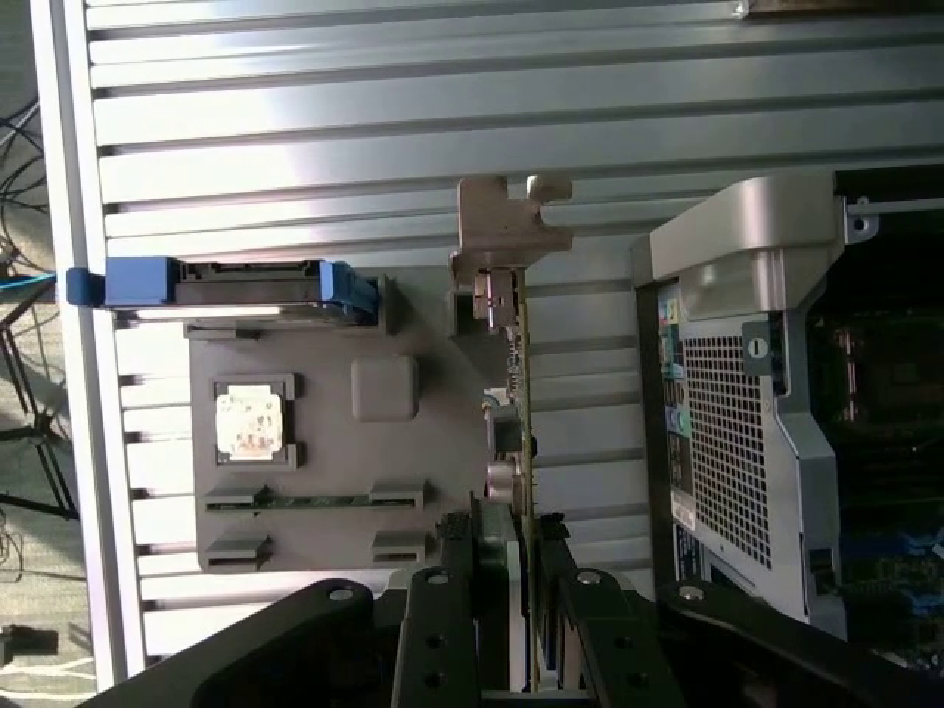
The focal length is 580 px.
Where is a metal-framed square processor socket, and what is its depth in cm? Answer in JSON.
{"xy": [251, 404], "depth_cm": 38.3}
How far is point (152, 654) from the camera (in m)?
0.411
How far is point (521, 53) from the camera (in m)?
0.403
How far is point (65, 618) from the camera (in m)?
1.292
